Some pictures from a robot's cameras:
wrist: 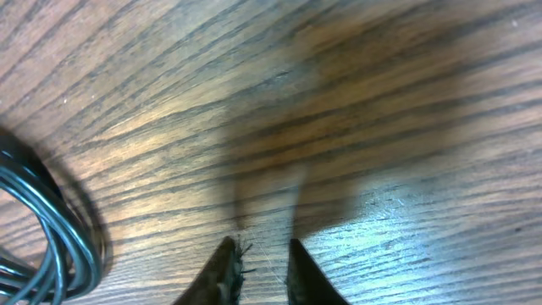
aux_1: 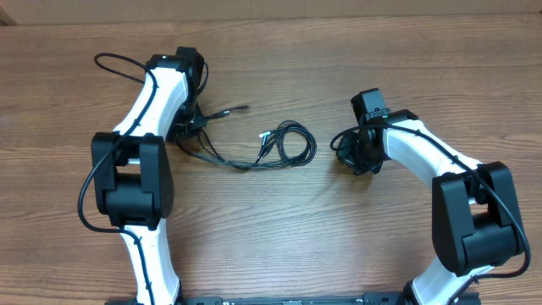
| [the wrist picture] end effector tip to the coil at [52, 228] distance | 9.7 cm. |
